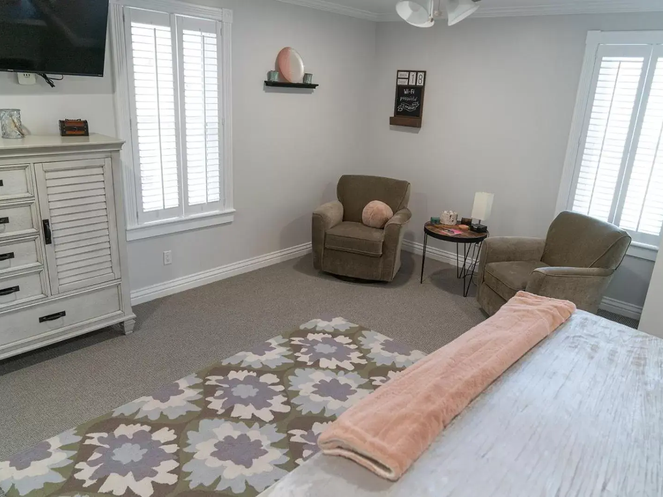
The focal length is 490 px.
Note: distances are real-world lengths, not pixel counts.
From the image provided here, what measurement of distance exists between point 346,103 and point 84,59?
2753 millimetres

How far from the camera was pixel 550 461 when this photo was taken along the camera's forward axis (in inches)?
55.6

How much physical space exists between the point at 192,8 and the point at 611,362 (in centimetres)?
353

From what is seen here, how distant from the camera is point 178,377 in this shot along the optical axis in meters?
2.96

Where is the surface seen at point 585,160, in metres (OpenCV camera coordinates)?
(2.15, -0.75, 4.06)

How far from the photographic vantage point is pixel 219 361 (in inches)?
124

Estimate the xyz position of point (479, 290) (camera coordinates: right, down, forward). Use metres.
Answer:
(1.21, 0.34, 3.94)

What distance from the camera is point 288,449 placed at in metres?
2.37

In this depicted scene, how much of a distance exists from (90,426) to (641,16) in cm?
456

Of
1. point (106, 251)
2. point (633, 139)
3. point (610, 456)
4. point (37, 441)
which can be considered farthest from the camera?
point (633, 139)

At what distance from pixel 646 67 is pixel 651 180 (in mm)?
848

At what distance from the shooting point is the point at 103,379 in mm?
2919

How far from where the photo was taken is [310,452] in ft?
7.69

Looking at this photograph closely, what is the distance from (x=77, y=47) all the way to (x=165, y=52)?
69cm

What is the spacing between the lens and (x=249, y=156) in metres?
4.41

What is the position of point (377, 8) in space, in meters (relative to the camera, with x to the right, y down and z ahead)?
(0.44, -2.32, 4.69)

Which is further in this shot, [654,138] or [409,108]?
[409,108]

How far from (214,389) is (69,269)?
1.16 meters

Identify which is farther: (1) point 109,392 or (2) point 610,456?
(1) point 109,392

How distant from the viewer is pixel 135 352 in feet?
10.6

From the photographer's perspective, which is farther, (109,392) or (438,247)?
(438,247)

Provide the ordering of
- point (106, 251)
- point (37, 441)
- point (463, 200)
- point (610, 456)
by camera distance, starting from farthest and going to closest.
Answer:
point (463, 200), point (106, 251), point (37, 441), point (610, 456)

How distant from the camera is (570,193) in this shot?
4.20m
